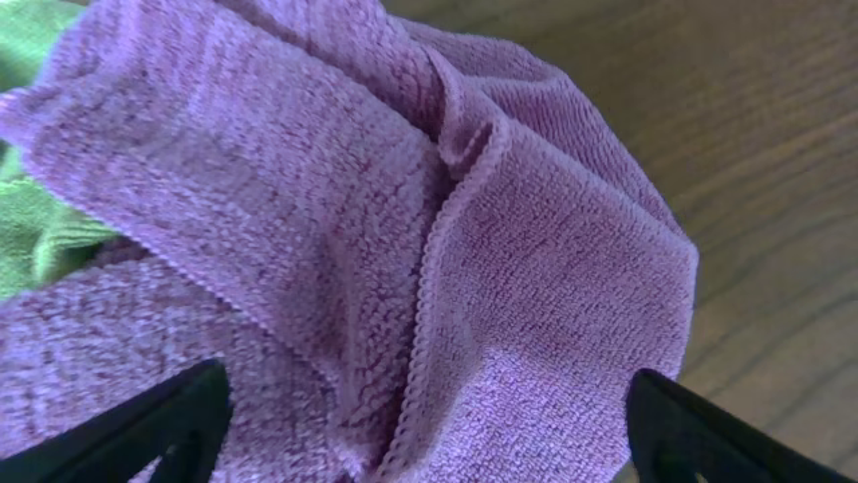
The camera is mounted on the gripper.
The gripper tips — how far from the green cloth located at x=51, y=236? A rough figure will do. My estimate: 10 centimetres.
